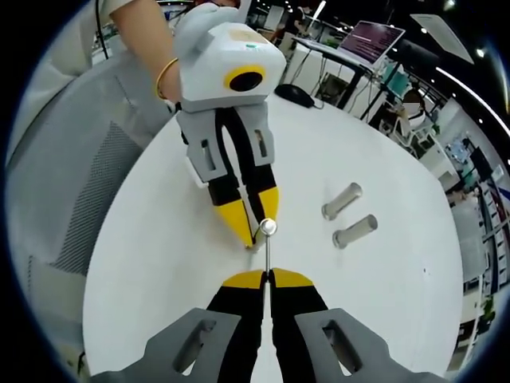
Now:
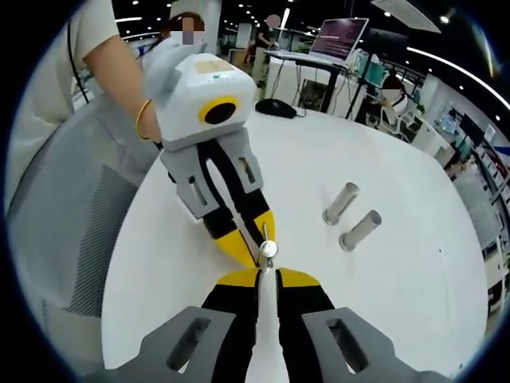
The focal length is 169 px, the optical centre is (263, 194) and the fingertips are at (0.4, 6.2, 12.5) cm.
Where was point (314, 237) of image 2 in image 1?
[310, 228]
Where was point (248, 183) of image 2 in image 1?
[259, 156]
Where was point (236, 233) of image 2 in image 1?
[239, 203]
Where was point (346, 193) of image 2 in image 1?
[349, 192]
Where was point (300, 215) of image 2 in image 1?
[301, 205]
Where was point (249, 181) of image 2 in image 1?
[260, 155]
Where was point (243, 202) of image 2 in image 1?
[251, 174]
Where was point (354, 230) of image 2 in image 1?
[348, 230]
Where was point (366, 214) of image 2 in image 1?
[364, 217]
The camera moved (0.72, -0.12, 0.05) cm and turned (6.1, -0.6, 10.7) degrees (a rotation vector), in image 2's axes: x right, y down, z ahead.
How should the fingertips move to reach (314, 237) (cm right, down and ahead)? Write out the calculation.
Match in image 1: (310, 228)
Lens distortion: small
Corrected for the turn = (310, 228) rotated by (-6.1, 0.6, -10.7) degrees = (320, 237)
Shift in x = 320 - 314 = 6 px, too small to triangulate
Depth by eye ≈ 20.1 cm
Right of the camera ≈ 6.4 cm
Down from the camera ≈ 5.4 cm
Offset = (right, down, depth) - fingertips = (6.4, 5.4, 20.1) - (0.4, 6.2, 12.5) = (6.0, -0.8, 7.6) cm
Between the fingers? no
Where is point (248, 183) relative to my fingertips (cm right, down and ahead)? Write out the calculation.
Match in image 1: (259, 156)
Lens distortion: small
Corrected for the turn = (259, 156) rotated by (-6.1, 0.6, -10.7) degrees = (256, 176)
Shift in x = 256 - 248 = 8 px, too small to triangulate
Depth by eye ≈ 14.9 cm
Right of the camera = (x - centre x) × depth / focal length = (248 - 263) × 14.9 / 169 = -1.3 cm
Down from the camera = (y - centre y) × depth / focal length = (183 - 194) × 14.9 / 169 = -1.0 cm
Offset = (right, down, depth) - fingertips = (-1.3, -1.0, 14.9) - (0.4, 6.2, 12.5) = (-1.7, -7.2, 2.4) cm
Between the fingers? no
